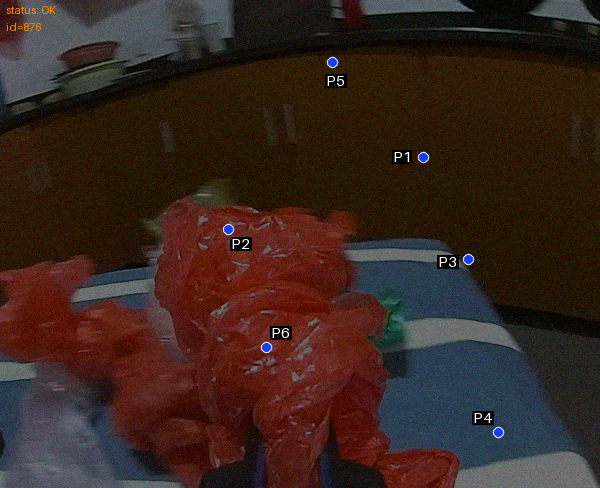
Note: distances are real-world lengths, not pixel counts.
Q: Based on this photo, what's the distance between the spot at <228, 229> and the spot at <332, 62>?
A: Around 986 mm
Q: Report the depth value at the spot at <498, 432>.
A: Around 215 mm
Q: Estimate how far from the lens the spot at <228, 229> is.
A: Around 146 mm
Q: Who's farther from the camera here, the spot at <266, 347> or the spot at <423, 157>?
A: The spot at <423, 157>
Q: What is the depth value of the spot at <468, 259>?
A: Around 1078 mm
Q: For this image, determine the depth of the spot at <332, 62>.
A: Around 1016 mm
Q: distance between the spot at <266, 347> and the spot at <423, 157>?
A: Around 994 mm
